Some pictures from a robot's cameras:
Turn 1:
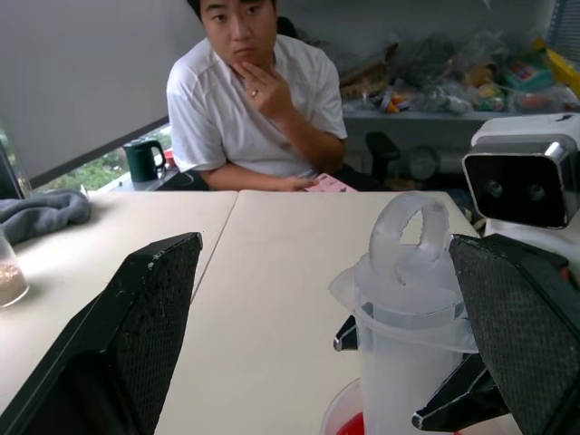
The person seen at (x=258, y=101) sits 32.8in from the camera.
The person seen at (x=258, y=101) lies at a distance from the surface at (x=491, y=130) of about 28.7in.
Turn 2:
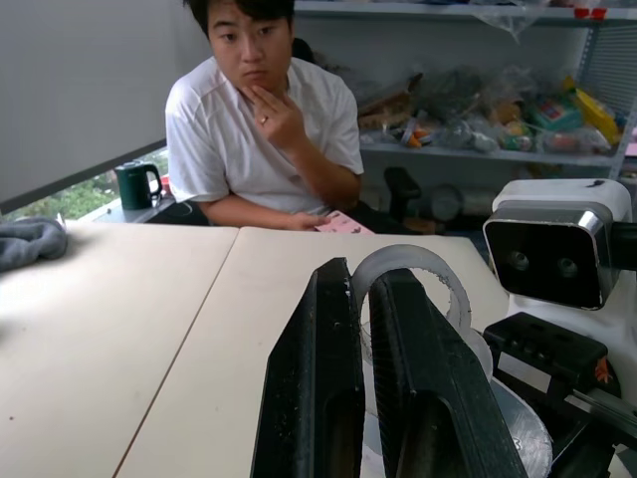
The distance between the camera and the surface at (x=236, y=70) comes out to 30.9in.
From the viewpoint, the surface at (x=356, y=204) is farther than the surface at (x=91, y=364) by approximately 27.7in.
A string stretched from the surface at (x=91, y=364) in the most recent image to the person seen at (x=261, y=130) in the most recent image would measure 24.0in.
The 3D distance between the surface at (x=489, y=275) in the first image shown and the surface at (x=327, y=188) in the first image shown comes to 29.7in.
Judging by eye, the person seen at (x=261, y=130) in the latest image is 33.6in from the camera.
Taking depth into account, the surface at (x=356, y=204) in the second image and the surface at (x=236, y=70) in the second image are 18.4in apart.
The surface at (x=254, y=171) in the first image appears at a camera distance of 38.5in.
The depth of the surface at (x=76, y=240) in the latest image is 23.3in.
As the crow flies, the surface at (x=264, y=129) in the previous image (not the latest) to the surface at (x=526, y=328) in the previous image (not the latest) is 35.2in.
